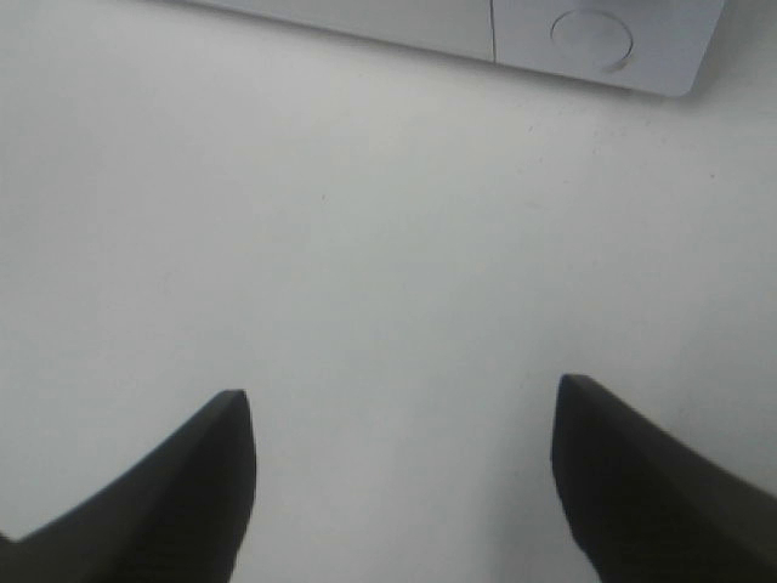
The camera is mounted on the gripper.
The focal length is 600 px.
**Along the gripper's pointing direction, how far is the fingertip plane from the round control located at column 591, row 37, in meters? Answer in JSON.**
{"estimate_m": 0.196}

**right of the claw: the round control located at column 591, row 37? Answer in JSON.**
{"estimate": true}

